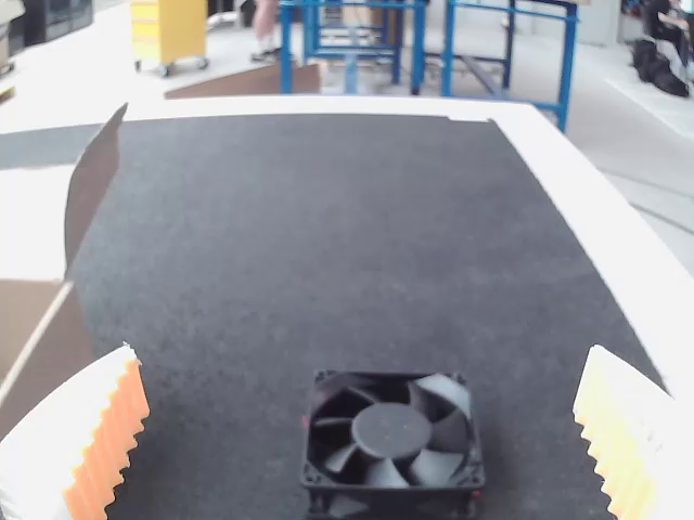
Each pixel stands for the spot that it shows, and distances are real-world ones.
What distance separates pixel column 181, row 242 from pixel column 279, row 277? My estimate is 120 mm.
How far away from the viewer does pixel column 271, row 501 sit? Roughly 304 mm.
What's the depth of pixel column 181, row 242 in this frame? Pixel column 181, row 242 sits about 556 mm away.
